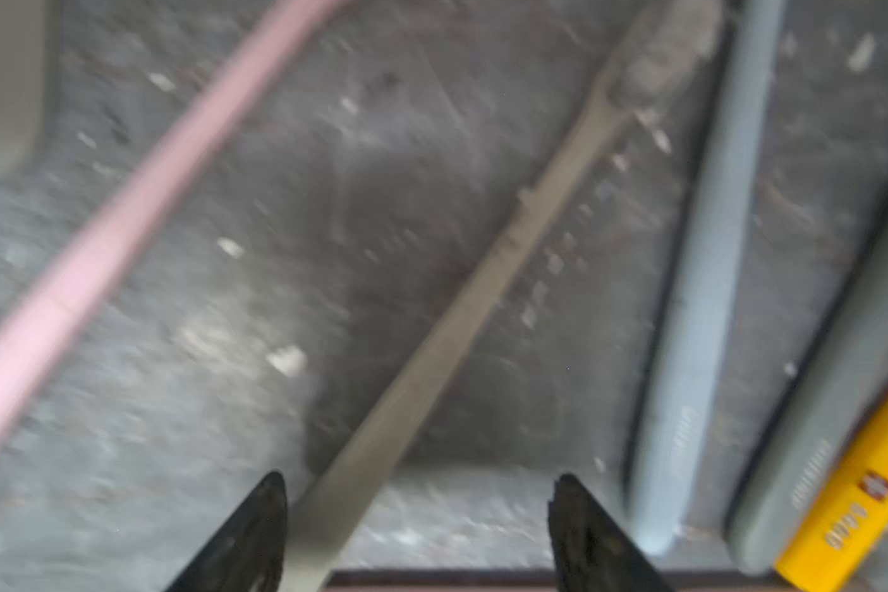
The yellow toothbrush @ (876, 487) - right of the hand or not? yes
How far does the camera sit from the yellow toothbrush @ (876, 487)? Use a full sentence. The yellow toothbrush @ (876, 487) lies at roughly 10.9 cm from the camera.
